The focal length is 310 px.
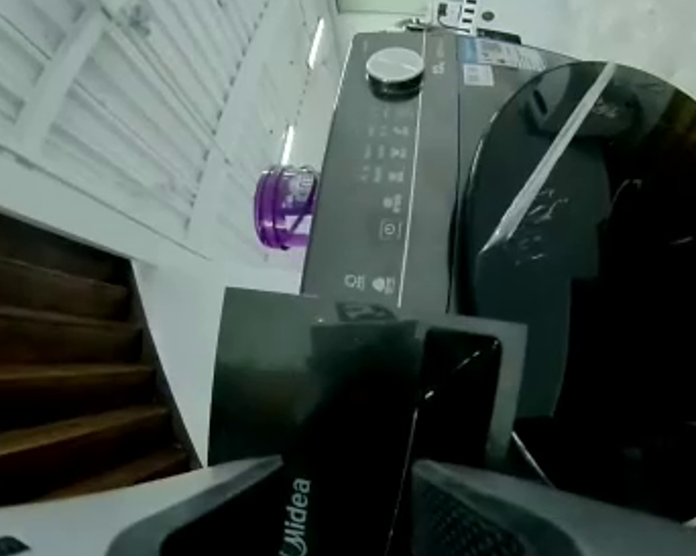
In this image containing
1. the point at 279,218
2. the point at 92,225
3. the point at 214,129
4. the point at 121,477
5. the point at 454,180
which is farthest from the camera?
the point at 214,129

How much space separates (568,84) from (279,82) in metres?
4.835

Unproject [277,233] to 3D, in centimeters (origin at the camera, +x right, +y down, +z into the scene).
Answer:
(-13.0, -8.5, 56.7)

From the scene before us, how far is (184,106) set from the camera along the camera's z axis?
239.3 cm

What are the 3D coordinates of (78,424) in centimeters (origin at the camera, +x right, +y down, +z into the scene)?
(-127.3, 64.6, 106.4)

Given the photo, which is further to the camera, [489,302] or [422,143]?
[422,143]

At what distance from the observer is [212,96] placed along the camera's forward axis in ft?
9.082

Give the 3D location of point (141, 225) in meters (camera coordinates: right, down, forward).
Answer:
(-1.379, -0.384, 1.854)

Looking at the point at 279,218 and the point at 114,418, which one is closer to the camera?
the point at 279,218

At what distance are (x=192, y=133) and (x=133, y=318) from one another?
1.775m

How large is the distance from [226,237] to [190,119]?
133.7cm

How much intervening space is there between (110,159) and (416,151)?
231.7 centimetres

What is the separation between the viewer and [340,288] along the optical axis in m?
0.276

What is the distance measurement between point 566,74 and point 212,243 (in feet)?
10.300

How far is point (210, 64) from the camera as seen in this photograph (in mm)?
2615

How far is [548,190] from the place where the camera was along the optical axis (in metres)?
0.228

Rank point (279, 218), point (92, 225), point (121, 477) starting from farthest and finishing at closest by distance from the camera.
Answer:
1. point (92, 225)
2. point (121, 477)
3. point (279, 218)

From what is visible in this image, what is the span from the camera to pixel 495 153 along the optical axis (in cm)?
24.4

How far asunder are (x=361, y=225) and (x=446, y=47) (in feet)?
0.865

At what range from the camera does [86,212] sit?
1.409m

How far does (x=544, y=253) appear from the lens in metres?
0.218

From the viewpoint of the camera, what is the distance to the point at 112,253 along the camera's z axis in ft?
5.658

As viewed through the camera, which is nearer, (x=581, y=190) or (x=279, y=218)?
(x=581, y=190)
